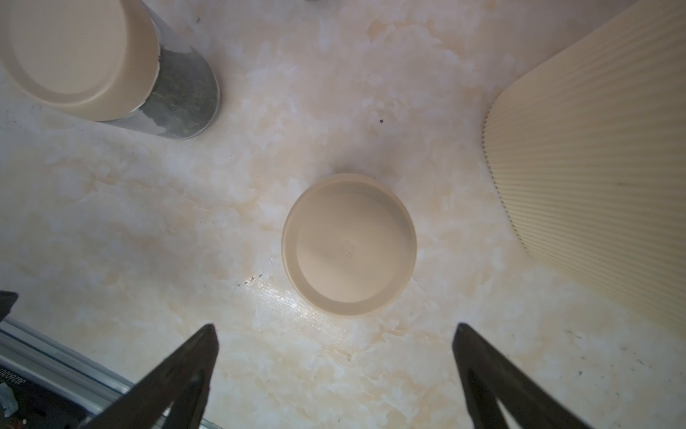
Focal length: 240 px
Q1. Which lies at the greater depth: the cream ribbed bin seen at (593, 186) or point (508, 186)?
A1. Looks like point (508, 186).

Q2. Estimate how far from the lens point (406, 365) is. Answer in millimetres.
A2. It's roughly 268 millimetres from the lens.

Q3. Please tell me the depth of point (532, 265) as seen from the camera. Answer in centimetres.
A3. 25.7 centimetres.

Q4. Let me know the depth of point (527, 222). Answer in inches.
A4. Point (527, 222) sits about 9.0 inches away.

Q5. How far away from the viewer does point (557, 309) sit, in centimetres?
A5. Somewhere near 26.1 centimetres.

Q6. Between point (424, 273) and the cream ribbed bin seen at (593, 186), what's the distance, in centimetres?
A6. About 15.0 centimetres apart.

